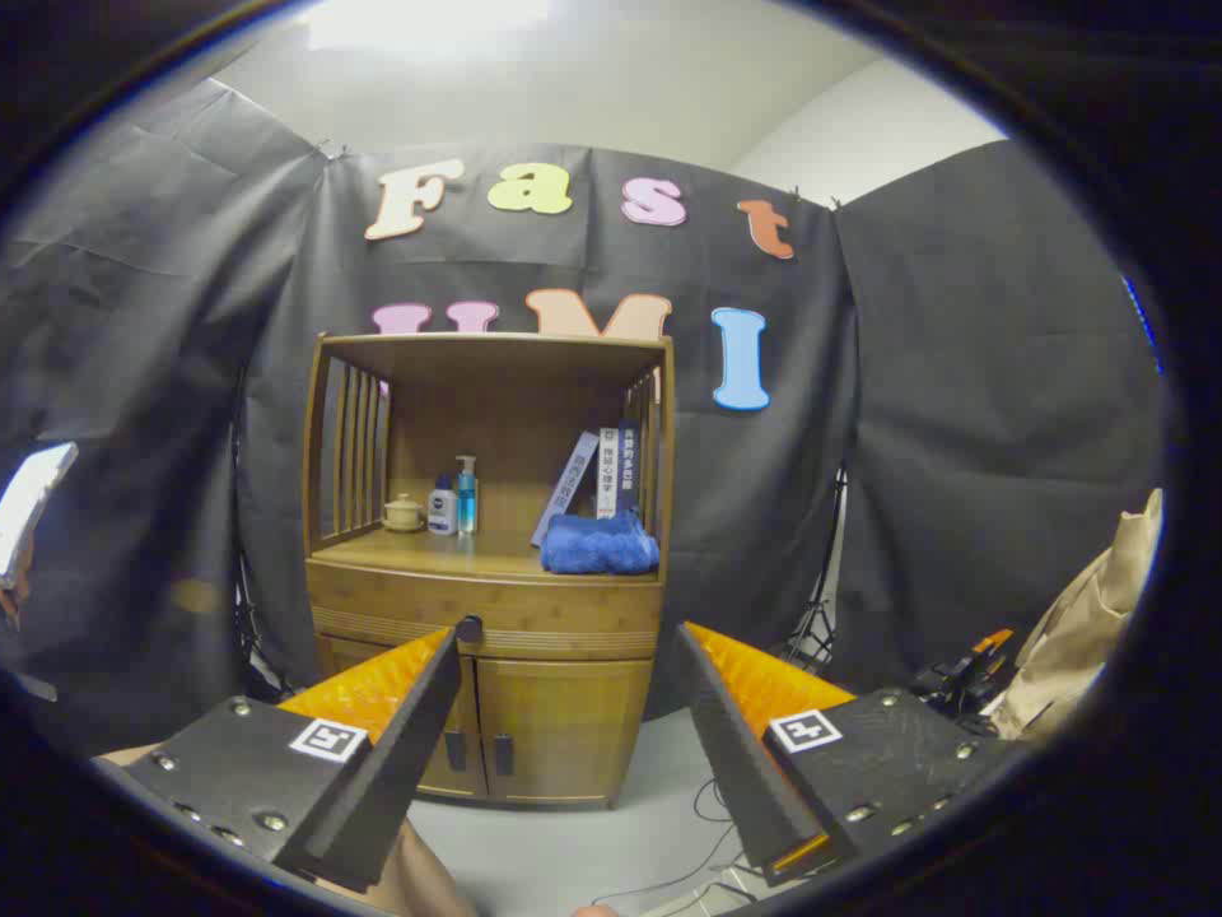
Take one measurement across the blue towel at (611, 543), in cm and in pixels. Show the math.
Actual span ≈ 16.0 cm
Edges: (544, 543), (656, 543)
Span in pixels = 656 - 544 = 112 px
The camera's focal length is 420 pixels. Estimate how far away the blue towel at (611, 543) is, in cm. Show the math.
Depth = focal length * actual span / span in pixels = 420 * 16.0 / 112 = 60.0 cm
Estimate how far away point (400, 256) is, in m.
0.881
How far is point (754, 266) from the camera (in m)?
0.955
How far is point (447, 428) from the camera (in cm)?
91.2
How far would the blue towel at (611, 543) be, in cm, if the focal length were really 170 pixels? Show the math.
Depth = focal length * actual span / span in pixels = 170 * 16.0 / 112 = 24.3 cm
